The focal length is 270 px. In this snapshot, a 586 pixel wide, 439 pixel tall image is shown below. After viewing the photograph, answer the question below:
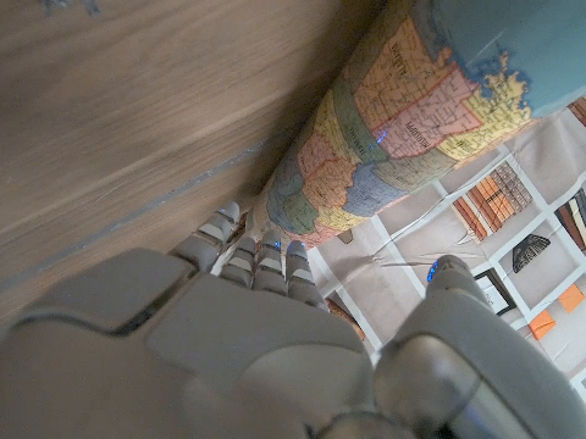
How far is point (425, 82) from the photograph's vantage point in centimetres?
16.9

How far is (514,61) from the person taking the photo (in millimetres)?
141

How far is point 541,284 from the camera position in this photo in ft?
1.935

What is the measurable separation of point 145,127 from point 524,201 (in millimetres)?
766

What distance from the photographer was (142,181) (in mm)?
254

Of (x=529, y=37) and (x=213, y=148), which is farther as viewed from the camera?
(x=213, y=148)

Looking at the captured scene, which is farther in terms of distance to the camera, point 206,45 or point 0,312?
point 0,312

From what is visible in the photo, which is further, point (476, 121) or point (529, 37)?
point (476, 121)

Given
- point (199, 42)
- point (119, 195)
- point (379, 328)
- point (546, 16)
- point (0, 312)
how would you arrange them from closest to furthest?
point (546, 16) < point (199, 42) < point (119, 195) < point (0, 312) < point (379, 328)

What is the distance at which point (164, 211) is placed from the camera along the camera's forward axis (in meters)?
0.342

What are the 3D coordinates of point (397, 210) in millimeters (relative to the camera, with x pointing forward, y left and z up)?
(597, -233, 18)

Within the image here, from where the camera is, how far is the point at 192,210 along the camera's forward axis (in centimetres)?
39.0

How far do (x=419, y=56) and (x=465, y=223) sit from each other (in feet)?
1.783

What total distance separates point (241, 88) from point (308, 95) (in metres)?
0.092

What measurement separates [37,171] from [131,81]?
86 millimetres

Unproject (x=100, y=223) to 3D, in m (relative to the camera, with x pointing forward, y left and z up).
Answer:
(0.281, 0.195, -0.004)

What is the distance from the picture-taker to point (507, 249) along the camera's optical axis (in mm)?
596

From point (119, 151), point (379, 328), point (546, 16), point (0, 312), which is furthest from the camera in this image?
point (379, 328)

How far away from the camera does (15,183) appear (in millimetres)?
178

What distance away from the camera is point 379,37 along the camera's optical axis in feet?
0.625

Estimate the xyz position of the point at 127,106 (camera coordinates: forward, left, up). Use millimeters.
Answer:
(172, 101, 64)

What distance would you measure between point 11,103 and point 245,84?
0.134 meters

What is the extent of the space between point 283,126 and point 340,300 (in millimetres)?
371
